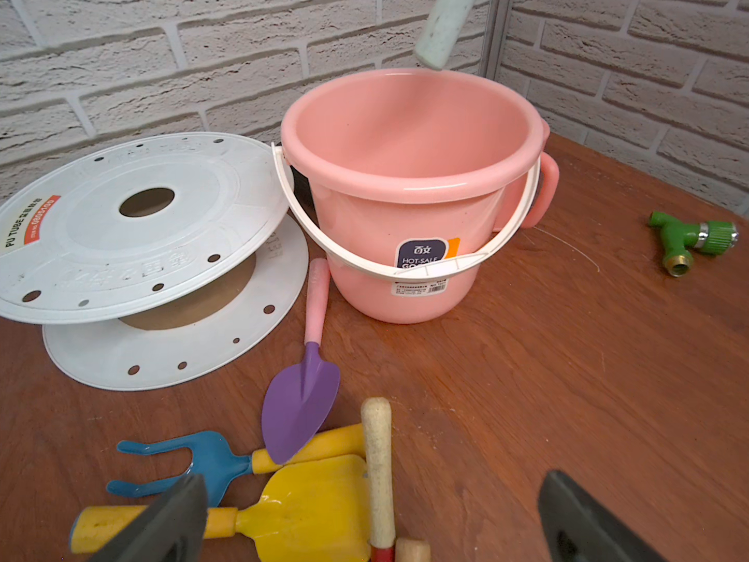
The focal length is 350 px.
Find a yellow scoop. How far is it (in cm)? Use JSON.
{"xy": [304, 524], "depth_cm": 25.3}
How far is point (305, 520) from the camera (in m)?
0.25
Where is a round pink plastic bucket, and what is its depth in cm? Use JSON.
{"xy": [415, 148], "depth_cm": 39.1}
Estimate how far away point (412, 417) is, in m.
0.31
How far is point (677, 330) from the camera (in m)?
0.36
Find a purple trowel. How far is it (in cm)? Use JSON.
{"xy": [301, 394], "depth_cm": 31.7}
